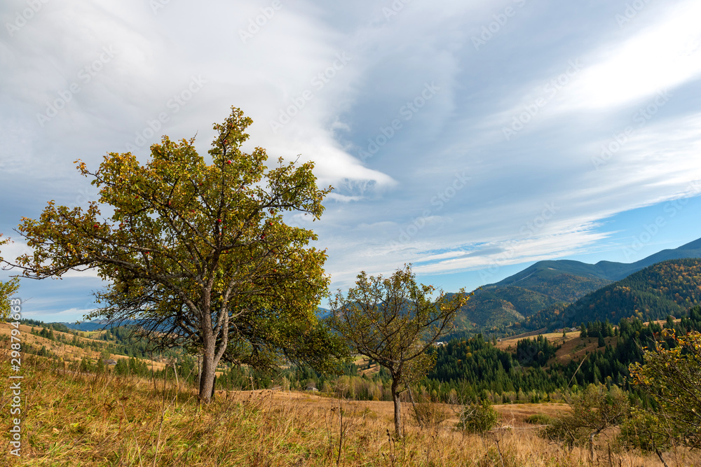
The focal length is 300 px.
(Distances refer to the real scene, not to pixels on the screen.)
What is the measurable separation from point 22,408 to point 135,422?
5.45ft

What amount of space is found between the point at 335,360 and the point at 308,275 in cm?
577

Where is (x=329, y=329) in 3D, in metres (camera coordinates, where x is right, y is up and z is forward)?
(-1.09, -4.89, 15.12)

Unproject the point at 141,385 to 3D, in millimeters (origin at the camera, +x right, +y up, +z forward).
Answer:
(-6369, -4646, 9070)

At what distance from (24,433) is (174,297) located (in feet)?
28.7

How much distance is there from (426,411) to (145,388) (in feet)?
60.1

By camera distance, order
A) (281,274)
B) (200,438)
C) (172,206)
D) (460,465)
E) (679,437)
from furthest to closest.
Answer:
(679,437)
(281,274)
(172,206)
(460,465)
(200,438)

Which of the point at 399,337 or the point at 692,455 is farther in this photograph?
the point at 399,337

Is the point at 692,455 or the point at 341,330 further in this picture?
the point at 341,330

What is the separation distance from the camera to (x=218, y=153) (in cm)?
995

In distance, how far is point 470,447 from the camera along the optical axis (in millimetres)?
7125

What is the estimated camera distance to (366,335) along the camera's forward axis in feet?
60.0

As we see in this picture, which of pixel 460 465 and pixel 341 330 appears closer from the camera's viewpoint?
pixel 460 465

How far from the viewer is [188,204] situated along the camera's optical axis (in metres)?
9.73

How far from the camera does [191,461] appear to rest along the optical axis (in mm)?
4027

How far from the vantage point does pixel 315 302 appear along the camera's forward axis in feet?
43.0

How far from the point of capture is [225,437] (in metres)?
4.56

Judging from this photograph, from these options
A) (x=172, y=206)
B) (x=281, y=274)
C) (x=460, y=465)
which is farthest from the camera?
(x=281, y=274)

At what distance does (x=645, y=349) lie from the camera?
48.3ft

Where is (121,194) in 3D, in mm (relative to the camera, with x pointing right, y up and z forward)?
(-6617, 1115, 8586)

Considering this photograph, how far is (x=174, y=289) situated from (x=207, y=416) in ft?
16.3

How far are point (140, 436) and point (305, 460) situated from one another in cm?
250

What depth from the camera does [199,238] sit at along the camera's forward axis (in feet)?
35.3
